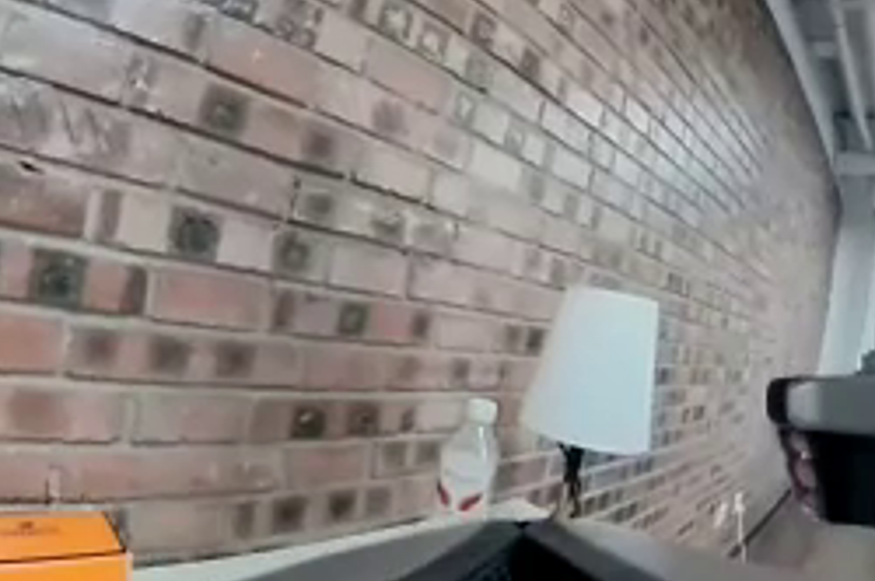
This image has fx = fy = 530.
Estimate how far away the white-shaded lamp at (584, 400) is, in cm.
63.8
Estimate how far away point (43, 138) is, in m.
0.369
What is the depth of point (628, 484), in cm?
139.1
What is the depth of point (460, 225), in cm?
76.9
